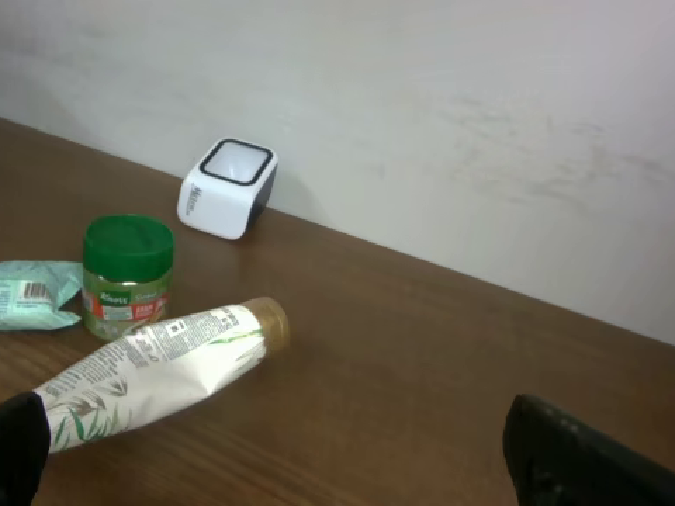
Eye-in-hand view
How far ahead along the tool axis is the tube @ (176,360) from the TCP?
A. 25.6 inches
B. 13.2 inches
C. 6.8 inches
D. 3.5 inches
C.
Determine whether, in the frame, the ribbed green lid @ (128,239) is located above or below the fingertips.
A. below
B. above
B.
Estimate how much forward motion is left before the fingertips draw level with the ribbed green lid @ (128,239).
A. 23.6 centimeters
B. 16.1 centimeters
A.
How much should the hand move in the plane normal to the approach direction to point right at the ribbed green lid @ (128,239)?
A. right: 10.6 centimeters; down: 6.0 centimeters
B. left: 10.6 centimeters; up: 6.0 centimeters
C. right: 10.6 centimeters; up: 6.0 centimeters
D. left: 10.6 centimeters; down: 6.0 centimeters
D.
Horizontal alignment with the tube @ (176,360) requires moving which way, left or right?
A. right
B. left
B.
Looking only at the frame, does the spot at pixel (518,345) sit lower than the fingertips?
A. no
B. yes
A.
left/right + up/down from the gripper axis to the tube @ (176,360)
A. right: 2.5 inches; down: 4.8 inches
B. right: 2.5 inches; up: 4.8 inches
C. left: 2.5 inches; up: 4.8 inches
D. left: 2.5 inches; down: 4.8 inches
D.
